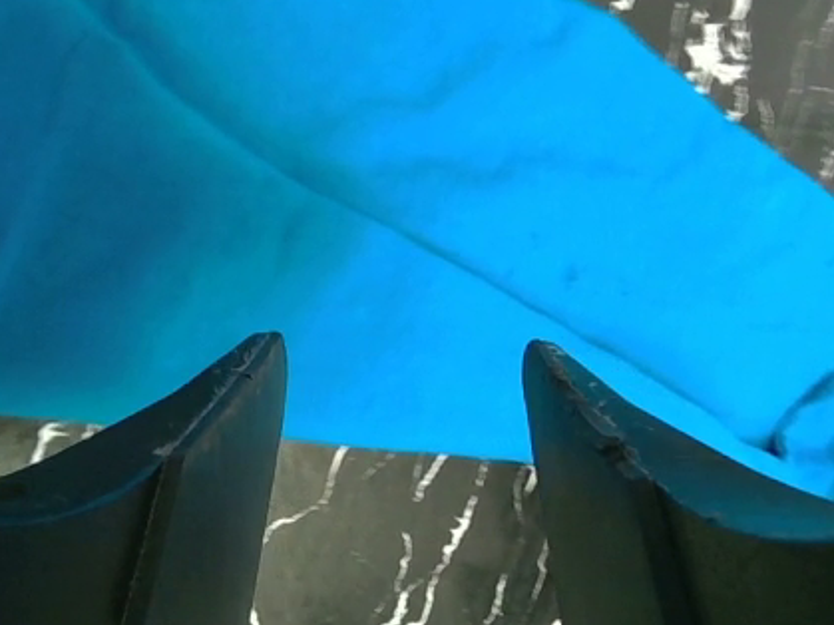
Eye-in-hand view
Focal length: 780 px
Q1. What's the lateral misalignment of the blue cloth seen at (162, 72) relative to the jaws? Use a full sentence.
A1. The off-center distance of the blue cloth seen at (162, 72) from the gripper centerline is 1.9 in to the left.

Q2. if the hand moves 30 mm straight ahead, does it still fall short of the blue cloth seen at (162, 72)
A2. Yep

